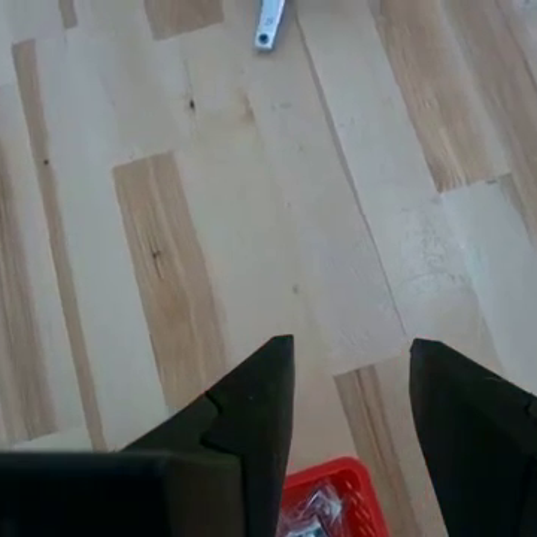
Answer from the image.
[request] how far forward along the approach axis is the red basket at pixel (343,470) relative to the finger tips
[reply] 64mm
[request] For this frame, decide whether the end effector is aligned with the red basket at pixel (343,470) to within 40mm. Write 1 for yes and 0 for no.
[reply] 0
